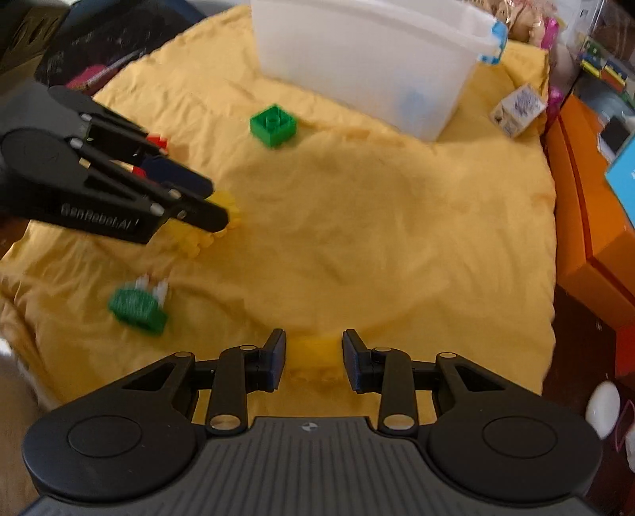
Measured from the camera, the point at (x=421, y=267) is 0.20 metres away.
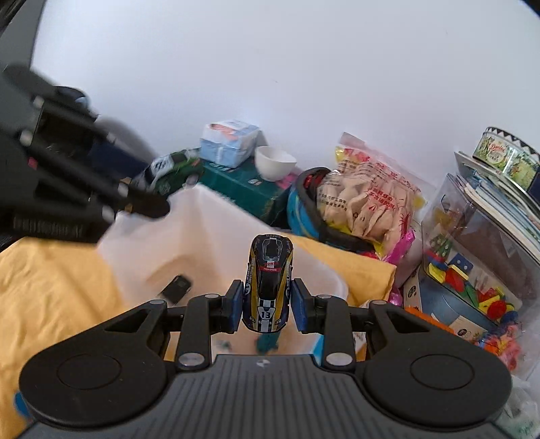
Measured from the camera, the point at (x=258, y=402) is 0.04 metres away.
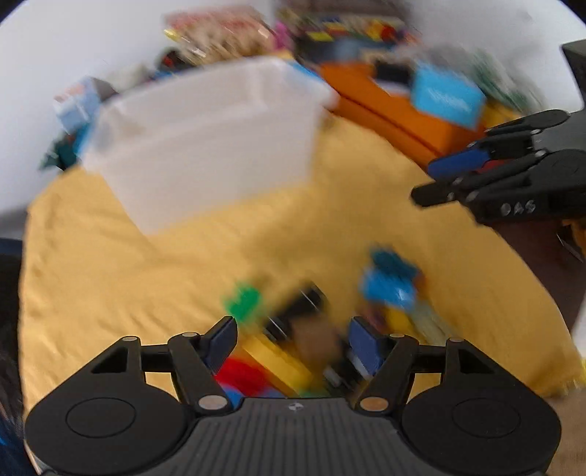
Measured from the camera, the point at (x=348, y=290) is 0.27 metres away.
